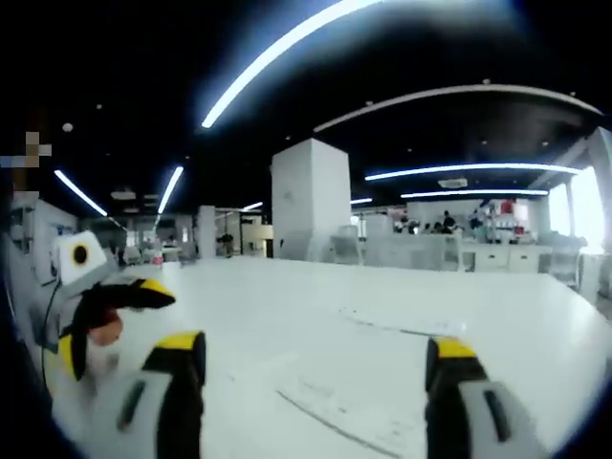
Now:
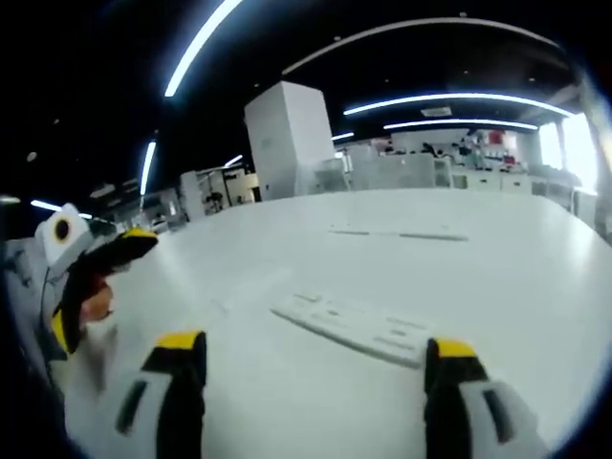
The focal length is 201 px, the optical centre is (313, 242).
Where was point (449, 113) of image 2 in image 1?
[465, 184]
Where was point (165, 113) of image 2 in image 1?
[199, 141]
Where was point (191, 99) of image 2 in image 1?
[226, 136]
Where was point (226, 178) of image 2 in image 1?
[242, 221]
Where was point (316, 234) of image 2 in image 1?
[324, 317]
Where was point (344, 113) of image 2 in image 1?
[365, 178]
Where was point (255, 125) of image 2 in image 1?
[280, 177]
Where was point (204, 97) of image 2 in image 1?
[237, 136]
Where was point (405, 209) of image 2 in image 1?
[412, 299]
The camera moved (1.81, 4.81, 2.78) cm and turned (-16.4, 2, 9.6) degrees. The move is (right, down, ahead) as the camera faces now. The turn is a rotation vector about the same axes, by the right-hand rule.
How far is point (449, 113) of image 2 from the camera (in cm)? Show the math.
Match in image 1: (465, 184)
Lens distortion: too large to triangulate
Depth by eye ≈ 314.4 cm
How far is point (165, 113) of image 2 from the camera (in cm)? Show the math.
Match in image 1: (199, 141)
Lens distortion: too large to triangulate
Depth by eye ≈ 190.9 cm
